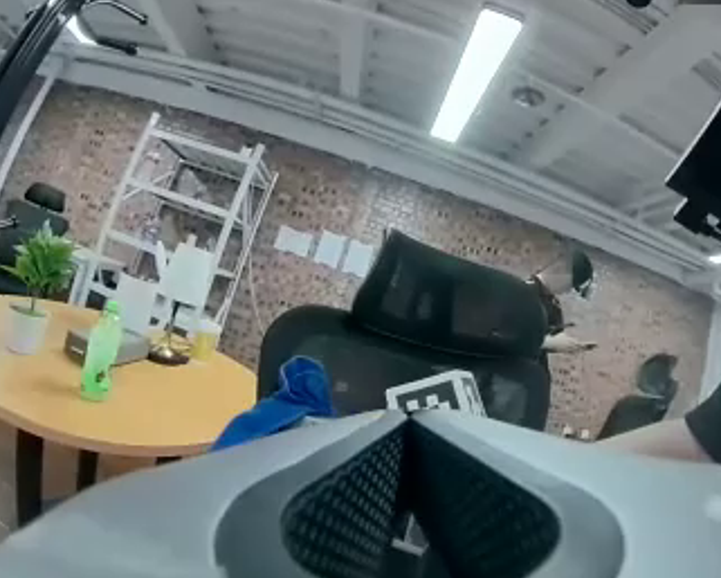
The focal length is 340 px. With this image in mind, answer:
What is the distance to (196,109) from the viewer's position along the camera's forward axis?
2889mm

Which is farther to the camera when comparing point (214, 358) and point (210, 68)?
point (210, 68)

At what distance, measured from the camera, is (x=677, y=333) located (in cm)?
296.0

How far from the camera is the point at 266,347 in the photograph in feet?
1.307

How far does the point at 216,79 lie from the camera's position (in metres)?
2.612

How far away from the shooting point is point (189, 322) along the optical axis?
7.413ft

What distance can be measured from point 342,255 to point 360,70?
58.93 inches

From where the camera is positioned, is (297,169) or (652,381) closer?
(652,381)

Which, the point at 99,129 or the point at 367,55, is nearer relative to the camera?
the point at 367,55

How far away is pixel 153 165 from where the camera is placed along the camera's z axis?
2.444 m

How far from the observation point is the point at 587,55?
1.514 metres

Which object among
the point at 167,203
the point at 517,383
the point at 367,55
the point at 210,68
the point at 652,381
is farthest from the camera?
the point at 167,203

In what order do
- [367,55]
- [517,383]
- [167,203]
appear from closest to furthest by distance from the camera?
[517,383], [367,55], [167,203]

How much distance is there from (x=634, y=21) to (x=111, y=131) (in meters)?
4.470

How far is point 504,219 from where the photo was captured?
3001mm

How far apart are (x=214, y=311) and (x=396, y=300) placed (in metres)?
2.675

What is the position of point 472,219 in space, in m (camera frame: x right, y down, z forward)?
(1.040, -0.634, 2.984)

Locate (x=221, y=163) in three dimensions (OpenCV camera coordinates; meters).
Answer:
(-1.162, -1.002, 2.585)

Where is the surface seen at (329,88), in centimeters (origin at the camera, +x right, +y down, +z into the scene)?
(-32.6, -185.0, 283.0)

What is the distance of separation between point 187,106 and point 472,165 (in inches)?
109.82

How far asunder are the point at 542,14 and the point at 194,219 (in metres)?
3.053

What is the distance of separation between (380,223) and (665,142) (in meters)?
2.462

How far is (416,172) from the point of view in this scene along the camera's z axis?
115.45 inches
